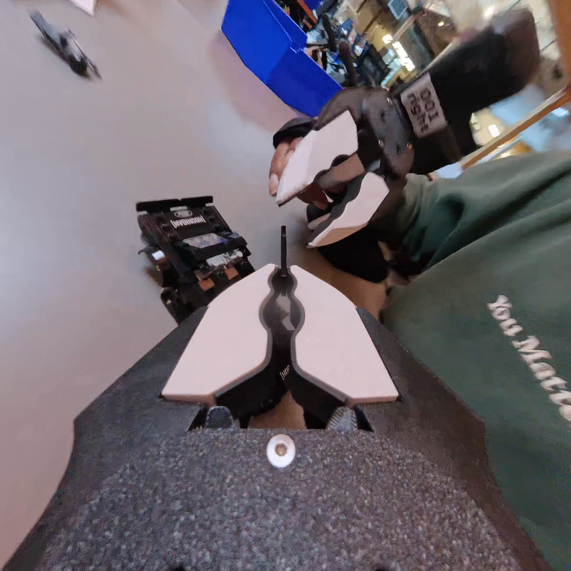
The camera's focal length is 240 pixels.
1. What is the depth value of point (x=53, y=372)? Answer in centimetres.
Roughly 11.7 centimetres.
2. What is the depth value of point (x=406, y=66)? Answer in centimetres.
Roughly 466.5 centimetres.
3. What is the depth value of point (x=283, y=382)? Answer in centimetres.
Roughly 18.9 centimetres.
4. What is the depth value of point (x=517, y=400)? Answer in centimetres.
Roughly 21.5 centimetres.
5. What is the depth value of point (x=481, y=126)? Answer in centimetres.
Roughly 446.0 centimetres.
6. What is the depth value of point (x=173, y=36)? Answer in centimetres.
Roughly 35.8 centimetres.
